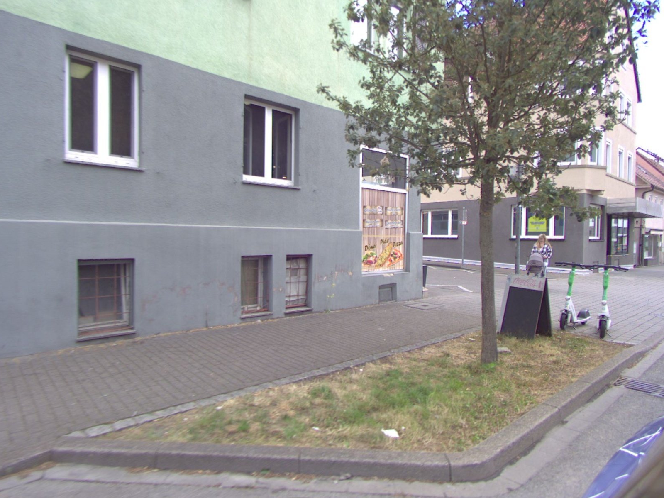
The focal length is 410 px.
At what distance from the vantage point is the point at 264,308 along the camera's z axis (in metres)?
7.27

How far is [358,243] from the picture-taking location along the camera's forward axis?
8807mm

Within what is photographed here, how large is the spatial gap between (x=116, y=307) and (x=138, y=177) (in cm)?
183

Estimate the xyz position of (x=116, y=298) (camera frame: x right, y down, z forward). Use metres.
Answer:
(-3.12, 0.69, 5.77)

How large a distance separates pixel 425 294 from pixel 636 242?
21.8 meters

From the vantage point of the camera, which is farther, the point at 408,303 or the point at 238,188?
the point at 408,303

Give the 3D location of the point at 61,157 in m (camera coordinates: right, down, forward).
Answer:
(-3.44, -1.12, 4.98)

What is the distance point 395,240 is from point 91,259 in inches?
261

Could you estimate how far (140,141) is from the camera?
18.8ft

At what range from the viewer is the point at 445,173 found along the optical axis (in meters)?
5.12

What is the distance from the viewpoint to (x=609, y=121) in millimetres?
4678

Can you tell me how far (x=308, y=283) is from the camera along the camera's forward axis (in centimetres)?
801

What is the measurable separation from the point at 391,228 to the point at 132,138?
6024mm

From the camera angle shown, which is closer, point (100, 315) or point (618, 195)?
point (100, 315)

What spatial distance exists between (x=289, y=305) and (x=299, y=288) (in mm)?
362

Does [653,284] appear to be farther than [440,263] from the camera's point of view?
No

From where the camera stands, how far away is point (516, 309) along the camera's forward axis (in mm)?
6899

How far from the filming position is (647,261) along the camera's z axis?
28.5m

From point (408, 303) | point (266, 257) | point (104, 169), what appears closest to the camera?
point (104, 169)

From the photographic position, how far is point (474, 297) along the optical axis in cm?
1076

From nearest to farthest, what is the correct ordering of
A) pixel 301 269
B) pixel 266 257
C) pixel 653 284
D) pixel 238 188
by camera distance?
pixel 238 188 < pixel 266 257 < pixel 301 269 < pixel 653 284

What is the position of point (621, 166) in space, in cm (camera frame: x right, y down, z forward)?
(1587, -438, 2384)

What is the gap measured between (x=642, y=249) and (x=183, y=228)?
31813 millimetres
